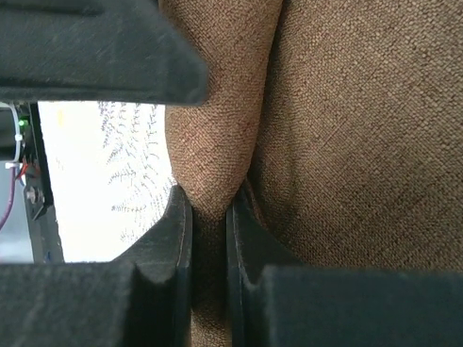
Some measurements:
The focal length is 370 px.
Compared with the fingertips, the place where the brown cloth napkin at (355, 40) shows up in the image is higher.
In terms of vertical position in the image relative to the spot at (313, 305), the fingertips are further up.
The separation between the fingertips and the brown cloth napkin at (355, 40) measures 7.8 cm.
